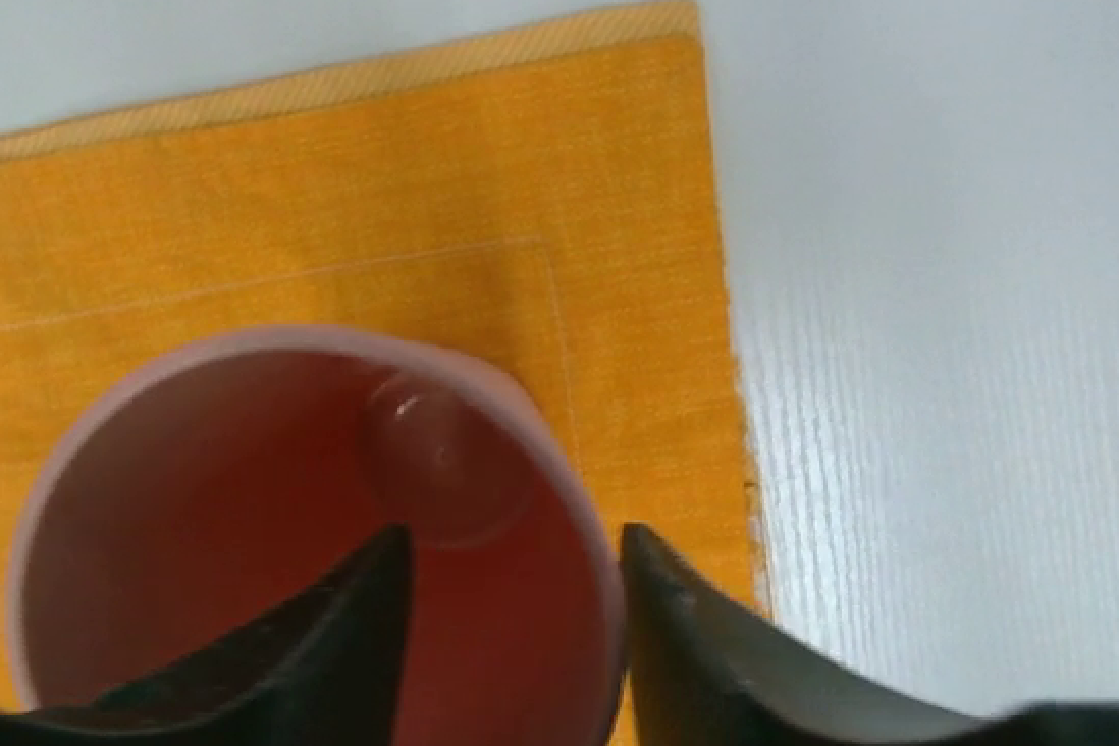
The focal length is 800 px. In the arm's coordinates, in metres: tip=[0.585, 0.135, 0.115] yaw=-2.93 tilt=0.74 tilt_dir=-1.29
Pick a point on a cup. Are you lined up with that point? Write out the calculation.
Cup: at (237, 463)
Where the gripper would land, going straight down: (535, 464)
Offset right in the image ≈ -0.056 m
Offset up in the image ≈ 0.012 m
Image right, in the arm's axes = (cos(yaw), sin(yaw)) = (cos(-2.93), sin(-2.93)) = (-0.978, -0.210)
Image up, in the arm's axes = (-sin(yaw), cos(yaw)) = (0.210, -0.978)
Move = offset right · image right + offset up · image up = -0.056 · (-0.978, -0.210) + 0.012 · (0.210, -0.978) = (0.057, 0.000) m
Target = tip + move = (0.585, 0.135) + (0.057, 0.000) = (0.642, 0.135) m
Length of the move = √(0.057² + 0.000²) = 0.057 m
Lined up (within 0.02 m)? 0.057 ≥ 0.02, so no
